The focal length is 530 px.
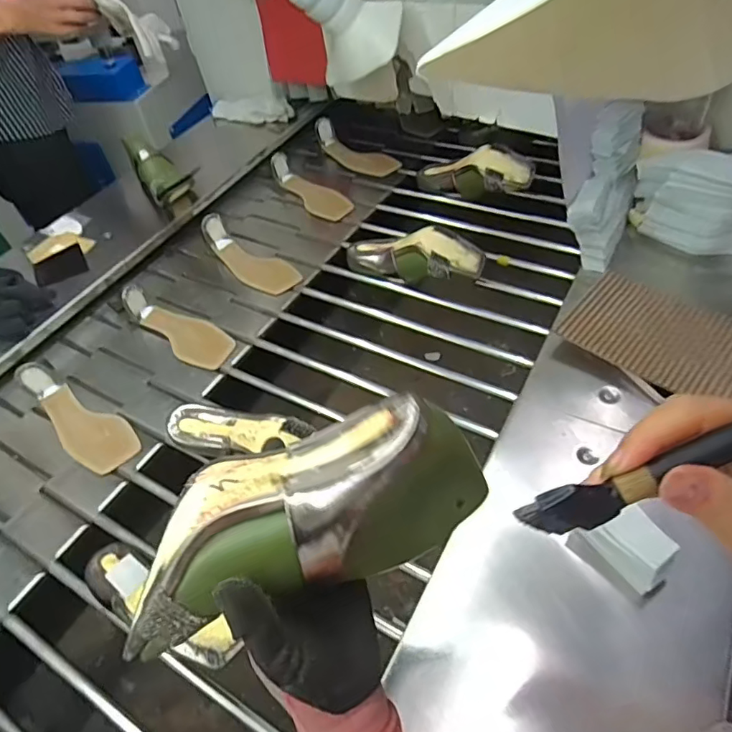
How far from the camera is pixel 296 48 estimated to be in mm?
1037

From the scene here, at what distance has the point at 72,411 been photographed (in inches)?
29.10

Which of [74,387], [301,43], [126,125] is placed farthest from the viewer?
[126,125]

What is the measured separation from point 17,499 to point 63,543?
0.344ft

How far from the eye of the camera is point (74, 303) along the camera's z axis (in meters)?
0.871

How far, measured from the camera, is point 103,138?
4.809 ft

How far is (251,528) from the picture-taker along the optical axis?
0.943 ft

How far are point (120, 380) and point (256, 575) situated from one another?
0.586 meters

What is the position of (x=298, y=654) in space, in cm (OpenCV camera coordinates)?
(-3.7, 15.7, 28.8)

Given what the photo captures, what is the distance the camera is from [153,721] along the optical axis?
0.652 m

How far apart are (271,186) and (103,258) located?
35.7 cm

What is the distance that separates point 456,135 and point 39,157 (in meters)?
0.960

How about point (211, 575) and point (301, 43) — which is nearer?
point (211, 575)

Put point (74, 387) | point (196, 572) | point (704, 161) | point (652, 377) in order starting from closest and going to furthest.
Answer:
1. point (196, 572)
2. point (652, 377)
3. point (704, 161)
4. point (74, 387)

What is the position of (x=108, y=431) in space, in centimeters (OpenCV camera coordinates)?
(-35.1, 8.9, 71.9)

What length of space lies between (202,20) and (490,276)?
0.850m

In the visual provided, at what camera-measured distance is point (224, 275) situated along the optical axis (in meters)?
0.984

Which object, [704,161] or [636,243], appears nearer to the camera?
[704,161]

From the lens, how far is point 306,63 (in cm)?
105.2

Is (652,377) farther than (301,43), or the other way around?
(301,43)

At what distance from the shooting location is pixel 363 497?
0.278 m

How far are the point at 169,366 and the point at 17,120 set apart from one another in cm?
73.2

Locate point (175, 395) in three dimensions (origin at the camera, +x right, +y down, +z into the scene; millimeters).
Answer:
(-270, 41, 749)
